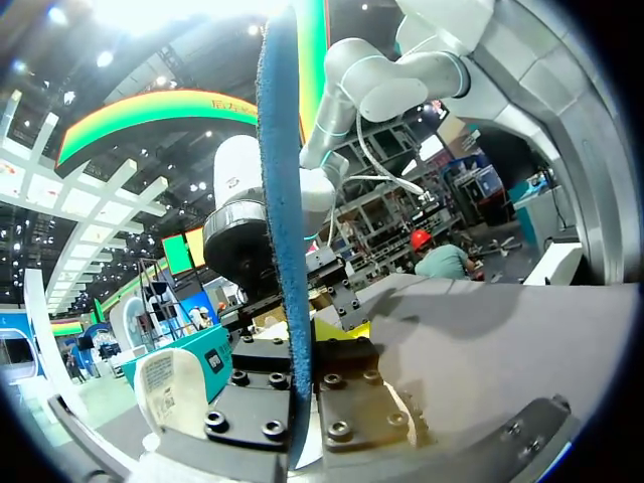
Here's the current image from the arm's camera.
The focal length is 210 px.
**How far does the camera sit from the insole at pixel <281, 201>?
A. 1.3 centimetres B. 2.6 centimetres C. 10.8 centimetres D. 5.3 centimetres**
D. 5.3 centimetres

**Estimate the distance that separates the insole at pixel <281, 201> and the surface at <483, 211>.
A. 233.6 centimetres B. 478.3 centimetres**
B. 478.3 centimetres

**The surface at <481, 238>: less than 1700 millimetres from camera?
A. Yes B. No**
B. No

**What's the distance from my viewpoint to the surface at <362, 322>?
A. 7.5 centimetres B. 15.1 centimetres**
B. 15.1 centimetres

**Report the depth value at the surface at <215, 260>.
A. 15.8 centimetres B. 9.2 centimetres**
A. 15.8 centimetres

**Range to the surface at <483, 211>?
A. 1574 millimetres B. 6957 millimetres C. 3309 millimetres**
C. 3309 millimetres

